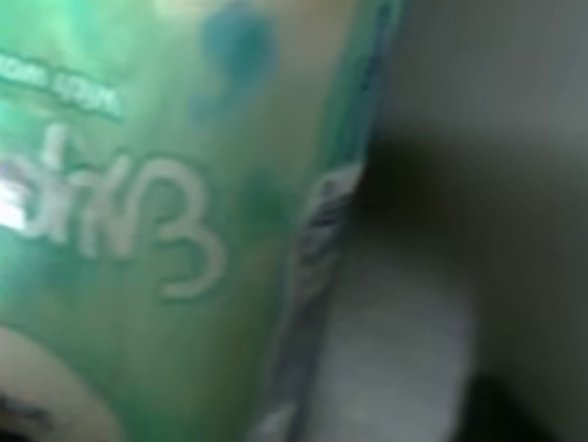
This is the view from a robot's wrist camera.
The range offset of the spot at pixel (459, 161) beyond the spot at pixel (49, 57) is 1 in.
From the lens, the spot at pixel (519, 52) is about 4 in away.
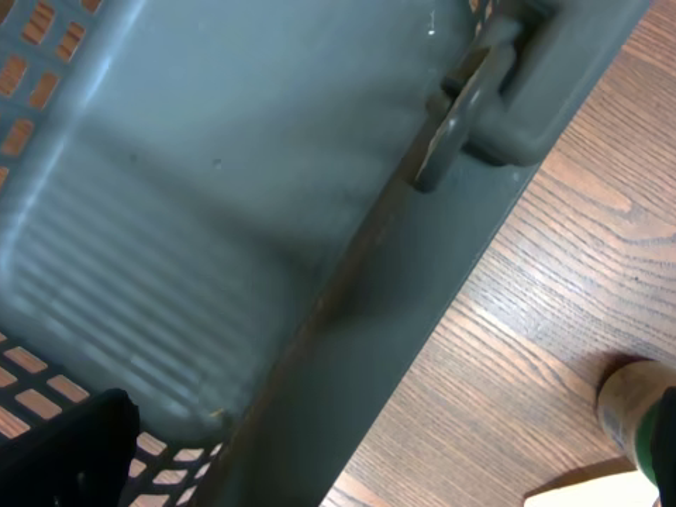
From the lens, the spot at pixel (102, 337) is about 14 in away.
